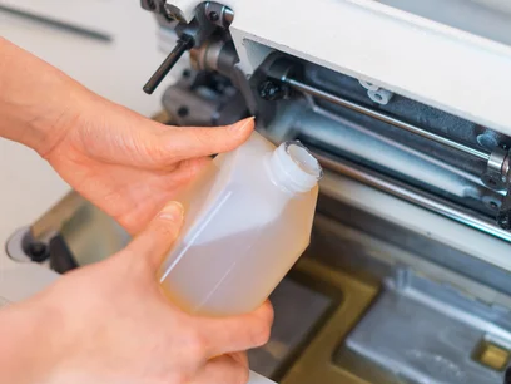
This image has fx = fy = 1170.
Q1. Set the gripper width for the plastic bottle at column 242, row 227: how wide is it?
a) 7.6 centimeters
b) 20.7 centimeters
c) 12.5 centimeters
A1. a

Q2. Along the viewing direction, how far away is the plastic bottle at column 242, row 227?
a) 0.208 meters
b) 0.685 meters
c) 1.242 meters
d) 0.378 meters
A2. b

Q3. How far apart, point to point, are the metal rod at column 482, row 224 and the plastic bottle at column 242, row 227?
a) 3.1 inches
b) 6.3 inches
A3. b

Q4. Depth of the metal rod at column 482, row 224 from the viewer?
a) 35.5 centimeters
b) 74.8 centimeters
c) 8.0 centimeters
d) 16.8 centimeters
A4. b

